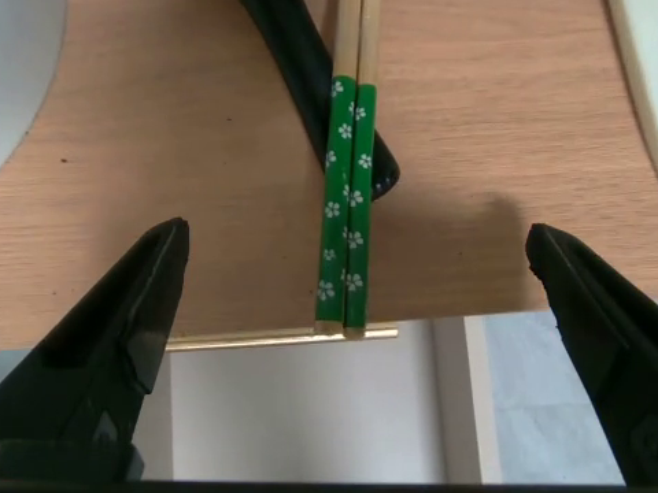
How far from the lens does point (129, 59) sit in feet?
0.535

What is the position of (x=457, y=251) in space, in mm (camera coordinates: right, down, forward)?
(45, 2, 160)

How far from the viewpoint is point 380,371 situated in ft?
1.853

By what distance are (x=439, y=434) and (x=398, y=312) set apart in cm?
45.9

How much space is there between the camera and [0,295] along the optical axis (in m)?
0.154

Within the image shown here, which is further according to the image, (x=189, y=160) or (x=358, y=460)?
(x=358, y=460)

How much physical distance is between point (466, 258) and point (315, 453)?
474 millimetres

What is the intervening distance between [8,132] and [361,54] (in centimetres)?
11.9

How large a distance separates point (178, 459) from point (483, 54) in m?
0.551

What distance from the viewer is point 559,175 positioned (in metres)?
0.162

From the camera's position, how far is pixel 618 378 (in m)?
0.092

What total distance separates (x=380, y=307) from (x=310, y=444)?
463 millimetres

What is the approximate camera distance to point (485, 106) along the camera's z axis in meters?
0.167

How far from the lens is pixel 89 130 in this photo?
0.162m

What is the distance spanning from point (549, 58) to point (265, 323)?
5.59 inches

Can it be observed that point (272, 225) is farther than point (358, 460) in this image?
No

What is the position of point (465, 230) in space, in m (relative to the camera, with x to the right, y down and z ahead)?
(0.048, -0.006, 0.161)

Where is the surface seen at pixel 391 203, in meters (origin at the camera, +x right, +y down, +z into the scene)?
(0.022, -0.015, 0.161)

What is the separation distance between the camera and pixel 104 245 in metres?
0.157

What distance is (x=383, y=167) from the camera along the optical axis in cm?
15.1

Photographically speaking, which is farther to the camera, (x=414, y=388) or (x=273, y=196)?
(x=414, y=388)
